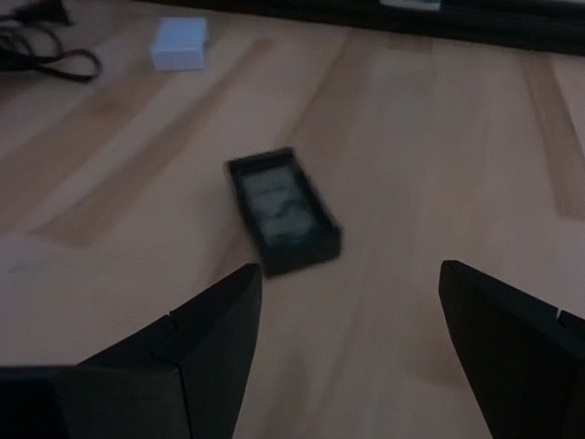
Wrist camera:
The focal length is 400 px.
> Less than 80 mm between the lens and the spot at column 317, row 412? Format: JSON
{"value": false}
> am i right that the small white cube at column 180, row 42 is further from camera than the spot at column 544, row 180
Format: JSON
{"value": true}
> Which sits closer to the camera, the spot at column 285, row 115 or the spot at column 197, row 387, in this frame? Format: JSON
{"value": "spot at column 197, row 387"}
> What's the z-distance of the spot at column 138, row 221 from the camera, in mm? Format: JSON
{"value_mm": 188}
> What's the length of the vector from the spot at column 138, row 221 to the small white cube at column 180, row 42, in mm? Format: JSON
{"value_mm": 163}
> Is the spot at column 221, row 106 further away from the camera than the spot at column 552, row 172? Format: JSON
{"value": true}
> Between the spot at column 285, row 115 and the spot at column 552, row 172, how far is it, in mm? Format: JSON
{"value_mm": 155}
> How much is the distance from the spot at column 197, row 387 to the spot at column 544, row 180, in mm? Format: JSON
{"value_mm": 203}
